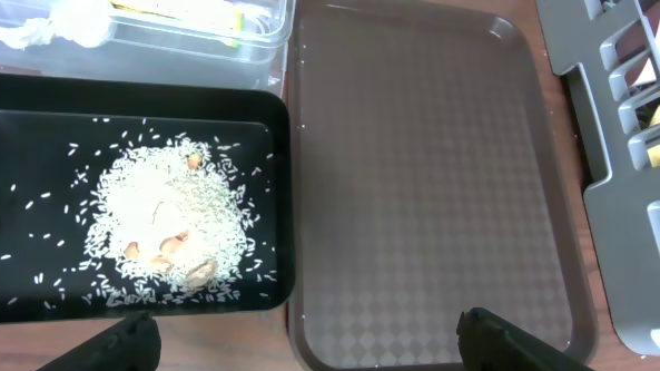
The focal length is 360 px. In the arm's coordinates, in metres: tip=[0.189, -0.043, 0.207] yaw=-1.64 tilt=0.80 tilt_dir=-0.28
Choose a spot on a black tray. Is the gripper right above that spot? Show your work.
Black tray: pixel (18, 116)
Going straight down, the gripper lands at: (248, 324)
Gap right in the image ≈ -0.207 m
Gap up in the image ≈ 0.167 m
Image right, in the arm's axes = (cos(yaw), sin(yaw)) = (cos(-1.64), sin(-1.64)) = (-0.069, -0.998)
Image up, in the arm's axes = (-sin(yaw), cos(yaw)) = (0.998, -0.069)
Move = gap right × image right + gap up × image up = -0.207 × (-0.069, -0.998) + 0.167 × (0.998, -0.069) = (0.181, 0.195) m
Target = tip + move = (0.189, -0.043) + (0.181, 0.195) = (0.370, 0.152) m
Distance to move = √(0.181² + 0.195²) = 0.266 m
Lined up (within 0.02 m)? 0.266 ≥ 0.02, so no
